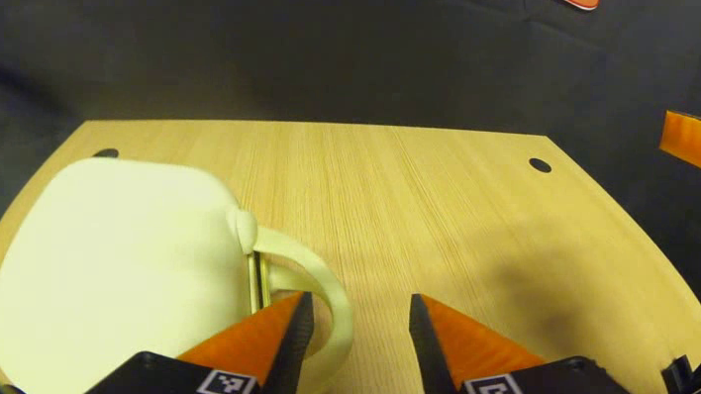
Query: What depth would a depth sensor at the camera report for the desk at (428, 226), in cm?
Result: 44.5 centimetres
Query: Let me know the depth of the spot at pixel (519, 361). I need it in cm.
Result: 8.3 centimetres
